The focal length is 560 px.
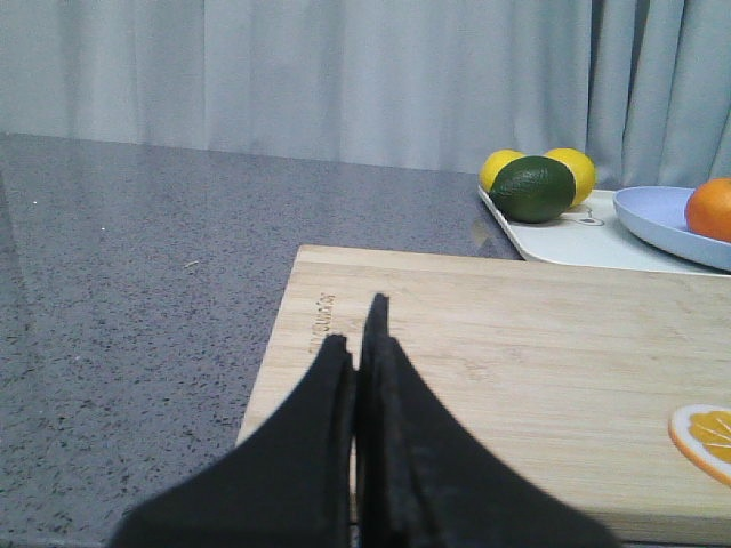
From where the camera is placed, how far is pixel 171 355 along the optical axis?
297 millimetres

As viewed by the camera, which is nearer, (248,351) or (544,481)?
(544,481)

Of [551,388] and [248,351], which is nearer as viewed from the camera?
[551,388]

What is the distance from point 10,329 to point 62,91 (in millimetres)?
541

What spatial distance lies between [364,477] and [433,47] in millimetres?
707

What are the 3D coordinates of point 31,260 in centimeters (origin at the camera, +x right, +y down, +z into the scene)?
(-23.5, 0.9, 39.6)

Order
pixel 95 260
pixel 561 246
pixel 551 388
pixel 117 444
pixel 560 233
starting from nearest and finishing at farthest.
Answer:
pixel 117 444
pixel 551 388
pixel 95 260
pixel 561 246
pixel 560 233

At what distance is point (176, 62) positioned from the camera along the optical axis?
0.73 meters

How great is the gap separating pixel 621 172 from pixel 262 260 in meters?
0.59

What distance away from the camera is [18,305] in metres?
0.34

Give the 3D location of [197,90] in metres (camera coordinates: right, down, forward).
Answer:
(-0.223, -0.208, 0.742)

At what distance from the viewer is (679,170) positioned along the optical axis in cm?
79.3

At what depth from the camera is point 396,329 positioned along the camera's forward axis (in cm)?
30.9

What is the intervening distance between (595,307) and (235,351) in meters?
0.22

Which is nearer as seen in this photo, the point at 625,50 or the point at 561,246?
the point at 561,246

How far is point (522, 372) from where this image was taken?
0.915 feet

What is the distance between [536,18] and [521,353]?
0.56m

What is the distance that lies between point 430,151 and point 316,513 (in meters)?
0.75

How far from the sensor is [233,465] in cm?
6.5

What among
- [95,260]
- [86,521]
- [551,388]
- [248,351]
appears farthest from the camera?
[95,260]

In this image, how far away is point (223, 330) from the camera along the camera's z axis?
1.068 feet

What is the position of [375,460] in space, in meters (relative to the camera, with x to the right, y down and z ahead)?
(0.001, 0.032, 0.085)

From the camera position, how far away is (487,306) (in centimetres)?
34.7
